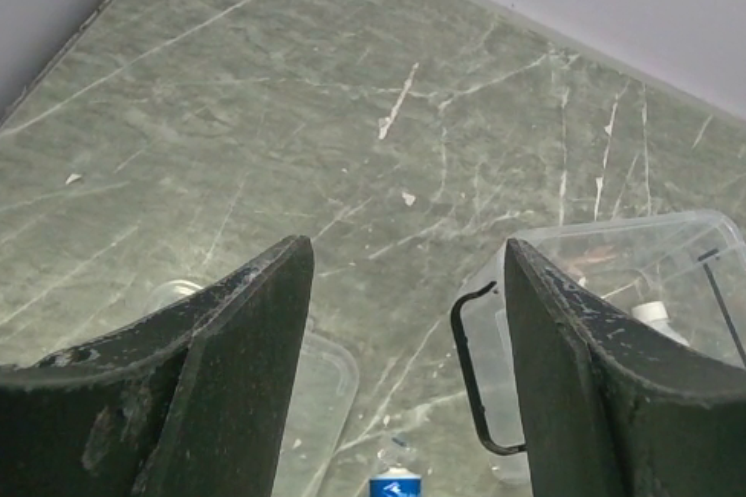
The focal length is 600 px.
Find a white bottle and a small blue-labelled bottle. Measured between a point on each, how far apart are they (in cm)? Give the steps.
White bottle: pixel (655, 308), depth ≈ 52.3 cm
Small blue-labelled bottle: pixel (396, 487), depth ≈ 40.4 cm
Difference in the image plane ≈ 24.0 cm
Depth difference = 52.3 − 40.4 = 11.9 cm
Total distance = √(difference in the image plane² + depth difference²) = √(24.0² + 11.9²) = 26.8 cm
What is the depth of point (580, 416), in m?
0.08
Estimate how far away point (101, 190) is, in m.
0.47
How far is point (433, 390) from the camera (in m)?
0.47
